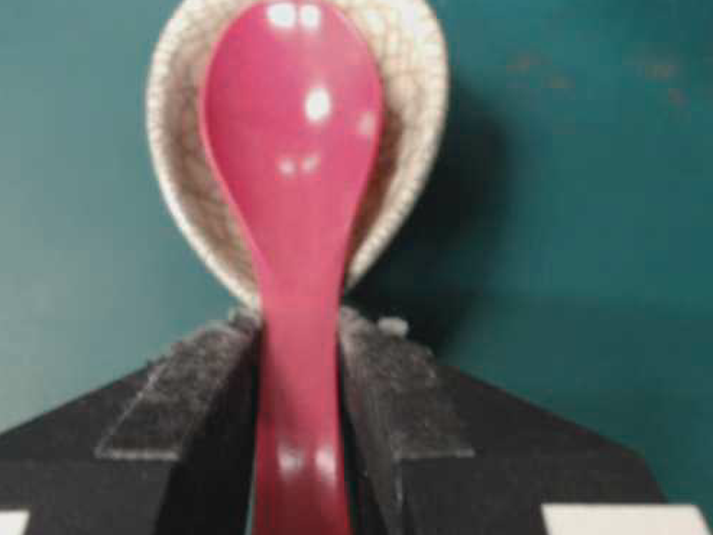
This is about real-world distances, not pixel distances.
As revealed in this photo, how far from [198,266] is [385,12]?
7.1 cm

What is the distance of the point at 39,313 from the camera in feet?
0.706

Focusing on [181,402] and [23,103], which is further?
[23,103]

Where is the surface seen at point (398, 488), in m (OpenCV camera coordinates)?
(0.004, 0.020, 0.085)

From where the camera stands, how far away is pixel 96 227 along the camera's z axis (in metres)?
0.224

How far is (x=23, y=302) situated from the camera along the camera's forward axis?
217 mm

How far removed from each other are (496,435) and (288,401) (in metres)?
0.068

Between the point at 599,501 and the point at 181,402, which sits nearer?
the point at 599,501

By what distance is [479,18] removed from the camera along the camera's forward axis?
0.242m

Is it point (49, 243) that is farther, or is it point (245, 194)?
point (49, 243)

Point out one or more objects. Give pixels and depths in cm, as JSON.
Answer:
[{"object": "small speckled dish", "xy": [184, 138], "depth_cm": 20.8}]

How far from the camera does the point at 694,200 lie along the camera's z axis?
21.7cm

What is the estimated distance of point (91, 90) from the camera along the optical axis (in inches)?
9.47

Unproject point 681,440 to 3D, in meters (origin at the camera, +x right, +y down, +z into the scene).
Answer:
(0.067, 0.036, 0.195)

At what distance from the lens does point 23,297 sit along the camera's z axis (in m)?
0.217

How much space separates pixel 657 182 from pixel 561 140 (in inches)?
0.93

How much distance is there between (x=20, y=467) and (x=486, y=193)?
0.503 feet

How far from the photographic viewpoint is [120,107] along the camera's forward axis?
0.780ft
